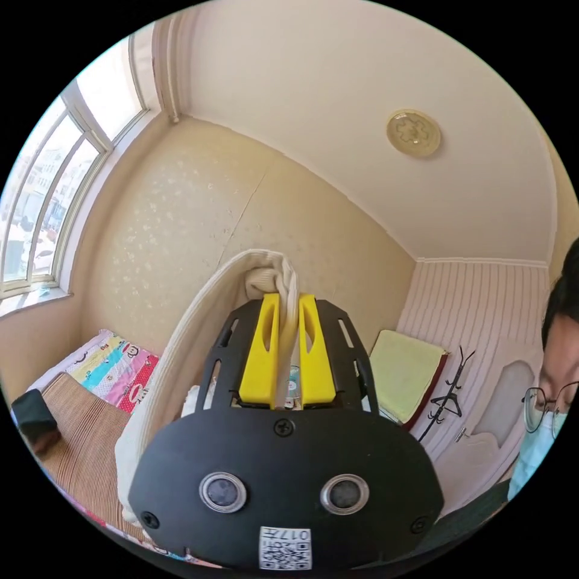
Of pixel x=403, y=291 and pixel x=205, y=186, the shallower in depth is pixel x=205, y=186.
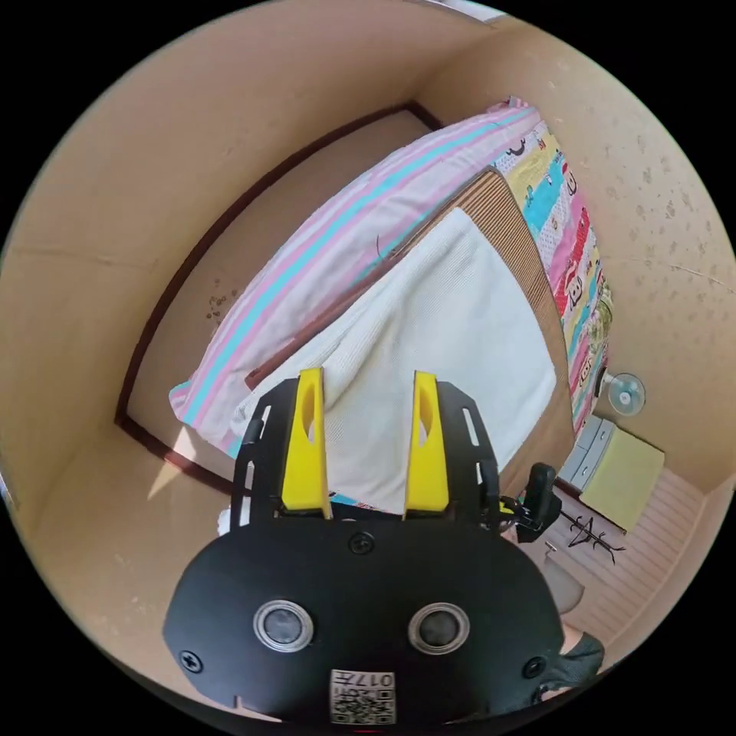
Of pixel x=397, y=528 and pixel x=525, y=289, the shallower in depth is pixel x=397, y=528.
